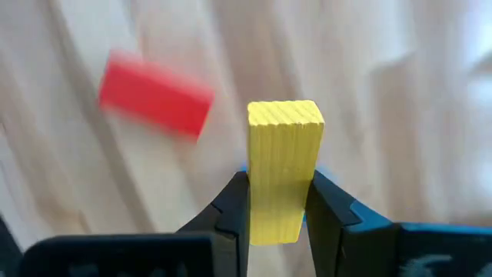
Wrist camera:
Input: Any idea how wide the yellow block is? Write numbers in words.
Output: One inch
